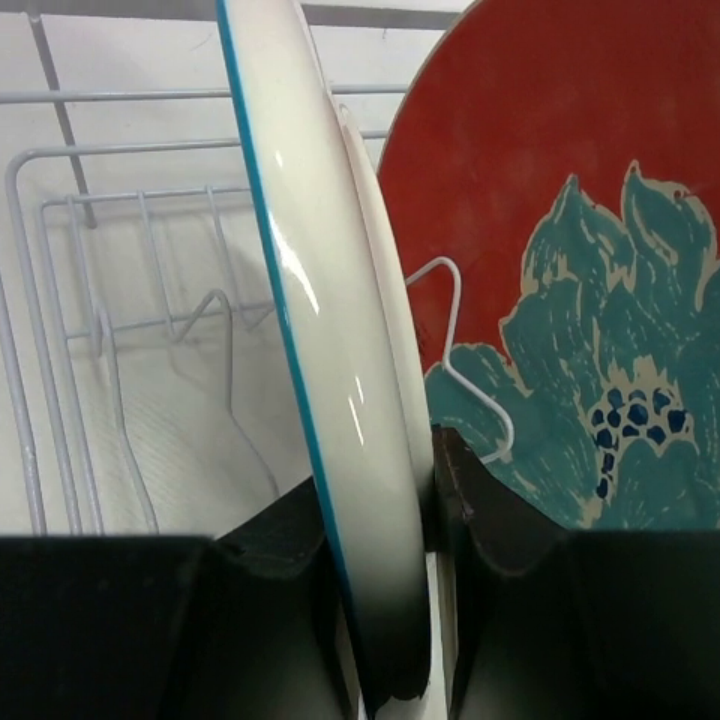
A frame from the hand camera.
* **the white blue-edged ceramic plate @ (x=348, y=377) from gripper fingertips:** 73 mm
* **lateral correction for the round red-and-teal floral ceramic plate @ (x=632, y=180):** right
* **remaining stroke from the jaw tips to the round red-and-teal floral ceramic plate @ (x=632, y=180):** 71 mm
